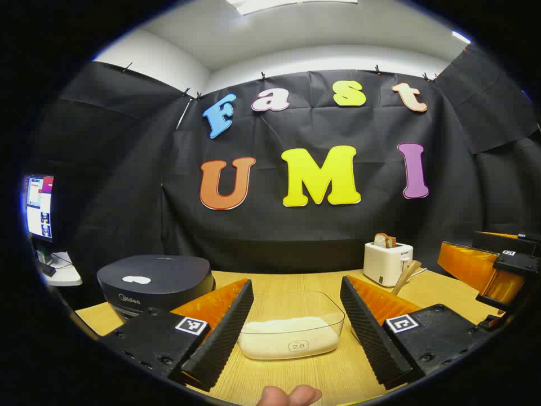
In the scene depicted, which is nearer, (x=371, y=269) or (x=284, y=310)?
(x=284, y=310)

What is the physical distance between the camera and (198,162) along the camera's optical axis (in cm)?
94.6

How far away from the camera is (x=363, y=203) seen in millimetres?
658

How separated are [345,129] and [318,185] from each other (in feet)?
1.085

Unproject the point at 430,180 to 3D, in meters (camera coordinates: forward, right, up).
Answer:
(0.550, 0.697, 0.118)

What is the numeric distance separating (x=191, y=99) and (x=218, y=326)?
146.1 cm

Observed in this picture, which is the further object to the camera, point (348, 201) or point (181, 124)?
point (181, 124)

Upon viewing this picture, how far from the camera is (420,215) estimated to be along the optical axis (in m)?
0.576

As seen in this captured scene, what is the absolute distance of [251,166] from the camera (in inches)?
33.11

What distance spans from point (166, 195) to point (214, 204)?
1.132 ft

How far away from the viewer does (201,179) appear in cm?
91.6

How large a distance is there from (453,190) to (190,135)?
1483 millimetres

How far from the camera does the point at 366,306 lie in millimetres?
81

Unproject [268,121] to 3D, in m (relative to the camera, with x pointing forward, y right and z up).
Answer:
(0.838, -0.025, 0.474)

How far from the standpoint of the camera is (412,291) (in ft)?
1.218

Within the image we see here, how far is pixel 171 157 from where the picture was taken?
37.36 inches

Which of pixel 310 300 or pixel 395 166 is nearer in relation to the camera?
pixel 310 300
